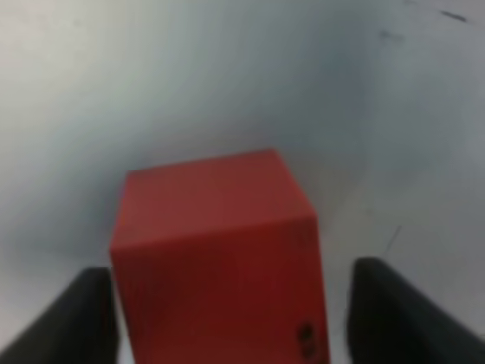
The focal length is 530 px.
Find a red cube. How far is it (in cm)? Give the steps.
Pixel: (217, 246)
Opposite edges: (115, 274), (319, 254)
Apparent size = sqrt((319 - 115)**2 + (274 - 254)**2) = 205 px
True size ~ 3.9 cm
Distance = focal length * true size / apparent size = 530 * 3.9 / 205 = 10.1 cm
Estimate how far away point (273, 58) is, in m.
0.128
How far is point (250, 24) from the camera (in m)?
0.125
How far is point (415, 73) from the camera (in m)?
0.132
